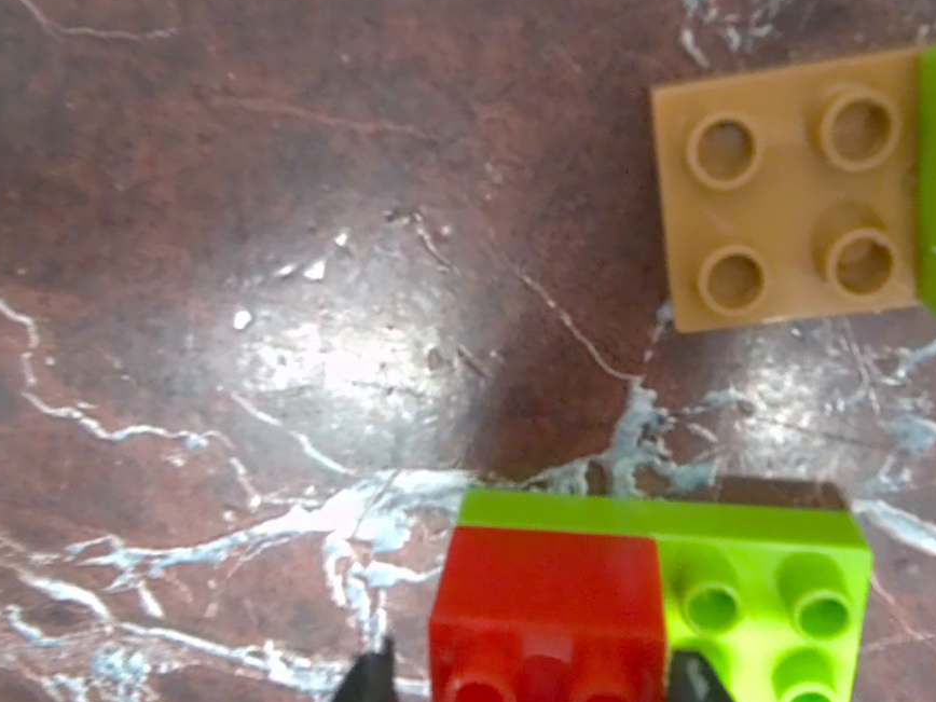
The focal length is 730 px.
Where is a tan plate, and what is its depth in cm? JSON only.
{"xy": [784, 201], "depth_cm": 9.4}
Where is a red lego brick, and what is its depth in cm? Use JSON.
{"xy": [545, 602], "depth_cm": 9.9}
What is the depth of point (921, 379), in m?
0.111
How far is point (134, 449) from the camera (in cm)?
12.7
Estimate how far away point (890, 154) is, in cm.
8.8
